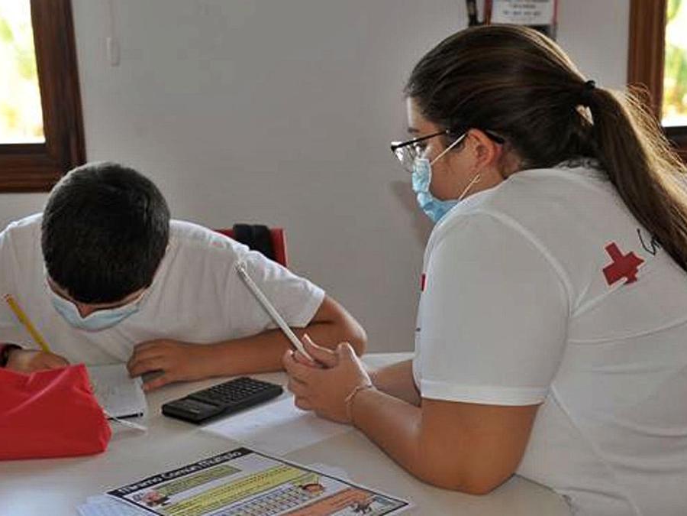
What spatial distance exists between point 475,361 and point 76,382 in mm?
561

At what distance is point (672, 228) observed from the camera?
114cm

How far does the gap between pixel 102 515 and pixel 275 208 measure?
156cm

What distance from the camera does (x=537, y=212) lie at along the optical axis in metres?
1.10

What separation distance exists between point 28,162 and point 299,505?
1685 millimetres

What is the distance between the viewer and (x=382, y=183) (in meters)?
2.54

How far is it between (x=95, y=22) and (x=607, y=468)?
5.92ft

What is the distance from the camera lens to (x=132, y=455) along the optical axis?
1.23 metres

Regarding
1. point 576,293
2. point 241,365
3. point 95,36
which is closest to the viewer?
point 576,293

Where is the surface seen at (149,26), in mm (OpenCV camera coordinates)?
(-491, -587, 2415)

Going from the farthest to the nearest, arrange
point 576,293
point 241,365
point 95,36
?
point 95,36
point 241,365
point 576,293

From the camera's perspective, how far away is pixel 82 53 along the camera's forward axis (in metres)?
2.41

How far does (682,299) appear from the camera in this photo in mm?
1122

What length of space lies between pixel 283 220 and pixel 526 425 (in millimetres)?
1555

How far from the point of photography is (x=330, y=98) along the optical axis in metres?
2.49

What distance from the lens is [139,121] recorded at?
2463 millimetres

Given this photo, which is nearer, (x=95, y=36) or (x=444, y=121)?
(x=444, y=121)

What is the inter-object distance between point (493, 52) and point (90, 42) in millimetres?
1505

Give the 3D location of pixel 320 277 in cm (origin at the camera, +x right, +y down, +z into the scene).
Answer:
(-6, 5, 260)

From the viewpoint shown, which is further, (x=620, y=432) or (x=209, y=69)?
(x=209, y=69)

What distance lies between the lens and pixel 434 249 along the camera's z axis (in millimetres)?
1148

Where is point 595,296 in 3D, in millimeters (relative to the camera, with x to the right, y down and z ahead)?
(291, 45, 1087)

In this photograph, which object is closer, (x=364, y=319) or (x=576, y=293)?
(x=576, y=293)
